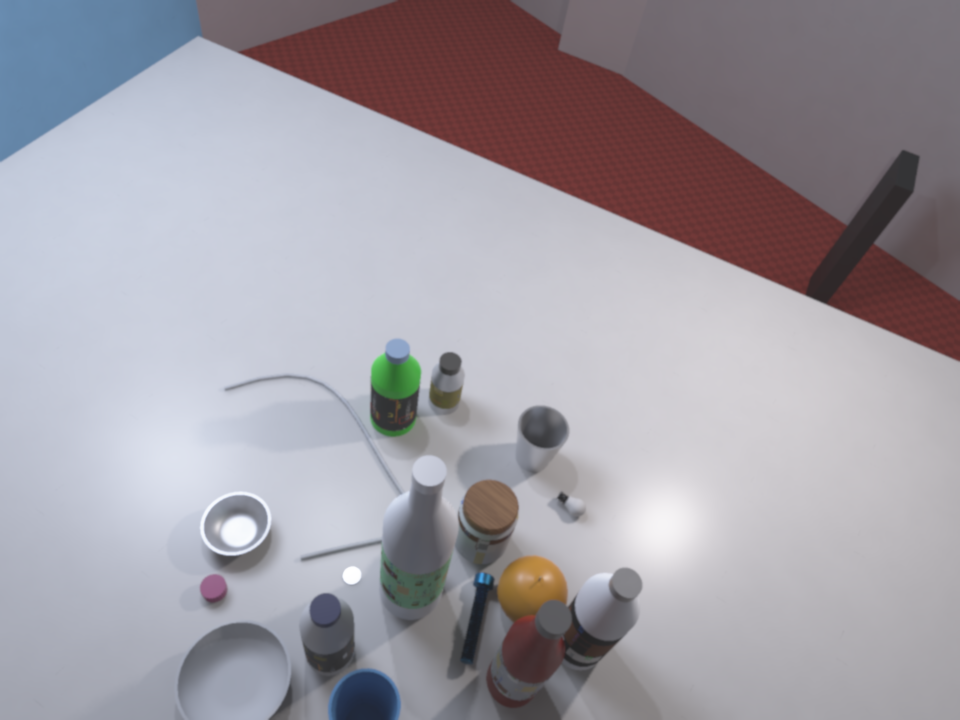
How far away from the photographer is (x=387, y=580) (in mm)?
787

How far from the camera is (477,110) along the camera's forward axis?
300.6cm

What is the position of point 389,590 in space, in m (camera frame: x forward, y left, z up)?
(0.802, 0.100, -0.254)

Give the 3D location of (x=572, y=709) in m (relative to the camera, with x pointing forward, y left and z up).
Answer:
(0.819, -0.104, -0.394)

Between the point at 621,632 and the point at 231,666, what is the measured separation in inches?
16.68

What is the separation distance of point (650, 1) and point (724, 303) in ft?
7.499

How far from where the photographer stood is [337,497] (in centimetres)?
93.4

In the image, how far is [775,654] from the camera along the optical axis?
2.910ft

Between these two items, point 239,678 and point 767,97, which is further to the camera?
point 767,97

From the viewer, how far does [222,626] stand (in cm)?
79.3

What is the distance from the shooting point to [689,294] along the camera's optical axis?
4.052 feet

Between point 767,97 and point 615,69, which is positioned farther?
point 615,69

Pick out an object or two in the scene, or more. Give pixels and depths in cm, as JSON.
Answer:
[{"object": "bowl", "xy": [233, 673], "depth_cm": 79.2}, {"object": "bolt", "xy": [476, 616], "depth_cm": 84.8}]

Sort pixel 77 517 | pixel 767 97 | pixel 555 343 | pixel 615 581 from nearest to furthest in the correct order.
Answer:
pixel 615 581
pixel 77 517
pixel 555 343
pixel 767 97

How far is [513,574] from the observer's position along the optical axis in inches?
32.85

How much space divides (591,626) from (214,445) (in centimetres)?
53.4

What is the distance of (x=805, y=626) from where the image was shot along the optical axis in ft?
2.995

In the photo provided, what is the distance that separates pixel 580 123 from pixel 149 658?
8.935ft
